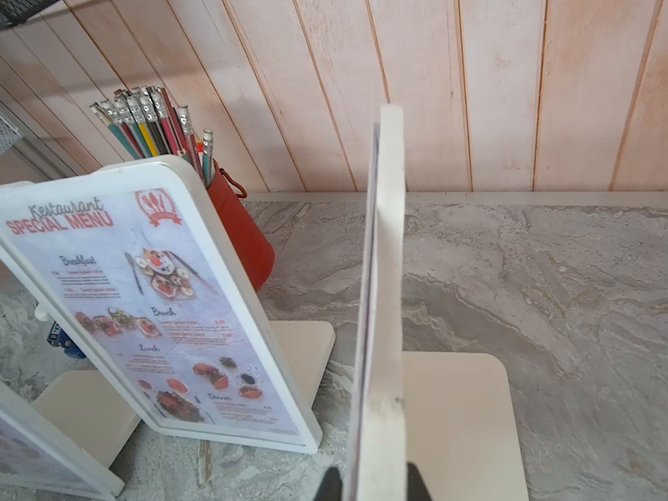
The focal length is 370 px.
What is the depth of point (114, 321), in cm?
23.8
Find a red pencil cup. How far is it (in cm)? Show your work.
Location: (253, 247)
Endpoints: (218, 175), (267, 277)
Size in pixels = √((267 − 218)² + (277 − 175)²) = 113 px
Actual size ≈ 11.1 cm
Distance = focal length × actual size ÷ size in pixels = 370 × 11.1 ÷ 113 = 36.3 cm
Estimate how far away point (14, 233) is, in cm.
21.0
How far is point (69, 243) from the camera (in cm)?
20.4
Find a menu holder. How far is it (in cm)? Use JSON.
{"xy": [113, 242], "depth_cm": 19.6}
